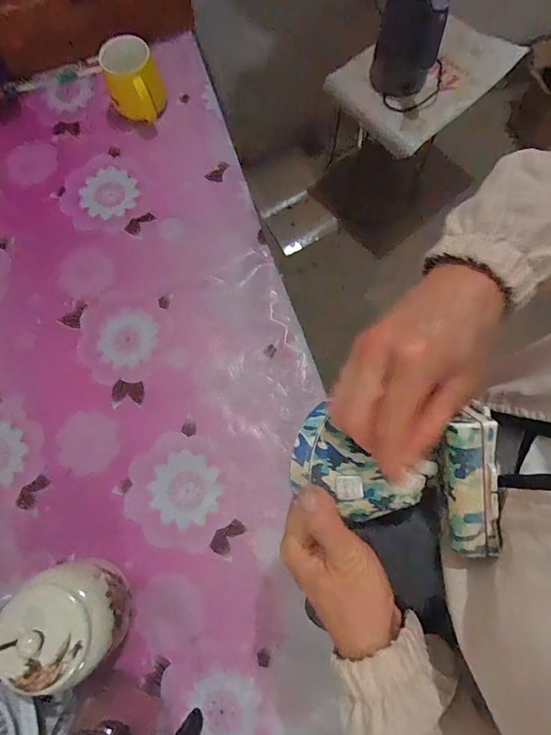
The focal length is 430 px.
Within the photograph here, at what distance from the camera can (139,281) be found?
0.66 m

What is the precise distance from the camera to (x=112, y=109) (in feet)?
2.44

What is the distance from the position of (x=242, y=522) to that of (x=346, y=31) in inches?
54.15

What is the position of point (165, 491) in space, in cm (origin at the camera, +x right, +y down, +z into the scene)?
(-14.7, 16.6, 57.2)

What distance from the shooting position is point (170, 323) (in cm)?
64.5

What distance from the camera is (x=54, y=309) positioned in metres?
0.65

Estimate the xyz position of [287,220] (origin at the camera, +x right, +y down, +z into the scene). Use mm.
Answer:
(47, -561, 1636)

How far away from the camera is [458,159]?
1.61 metres

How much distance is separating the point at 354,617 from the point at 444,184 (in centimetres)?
179.6

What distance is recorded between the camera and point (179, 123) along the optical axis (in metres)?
0.74

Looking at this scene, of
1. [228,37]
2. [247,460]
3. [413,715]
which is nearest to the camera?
[413,715]

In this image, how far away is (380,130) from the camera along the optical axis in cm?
119.5

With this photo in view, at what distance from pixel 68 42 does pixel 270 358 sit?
0.68m

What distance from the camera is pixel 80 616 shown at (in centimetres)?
44.9

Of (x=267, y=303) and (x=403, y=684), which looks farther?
(x=267, y=303)

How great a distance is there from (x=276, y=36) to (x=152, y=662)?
1.59 m

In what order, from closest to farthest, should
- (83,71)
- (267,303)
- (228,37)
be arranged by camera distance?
1. (267,303)
2. (83,71)
3. (228,37)

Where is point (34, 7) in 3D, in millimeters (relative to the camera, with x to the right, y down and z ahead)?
(-397, -592, 706)

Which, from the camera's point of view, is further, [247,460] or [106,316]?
[106,316]

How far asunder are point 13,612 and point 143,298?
422 mm

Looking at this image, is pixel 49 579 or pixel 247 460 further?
pixel 247 460

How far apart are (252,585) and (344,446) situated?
1.119 ft

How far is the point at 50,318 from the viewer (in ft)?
2.13
